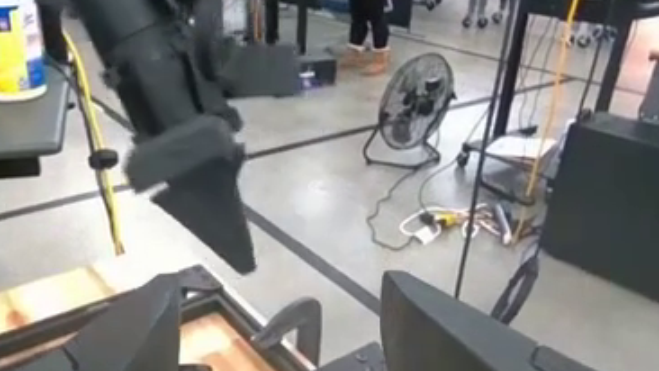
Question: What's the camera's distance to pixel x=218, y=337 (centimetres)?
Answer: 66.8

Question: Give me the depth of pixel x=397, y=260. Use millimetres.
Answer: 2451

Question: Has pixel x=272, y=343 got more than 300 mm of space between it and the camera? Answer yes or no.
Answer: yes

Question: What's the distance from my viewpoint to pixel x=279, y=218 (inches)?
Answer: 105.8

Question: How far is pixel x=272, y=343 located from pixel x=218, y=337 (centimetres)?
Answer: 6.9

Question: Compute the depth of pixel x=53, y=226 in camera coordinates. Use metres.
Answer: 2.401

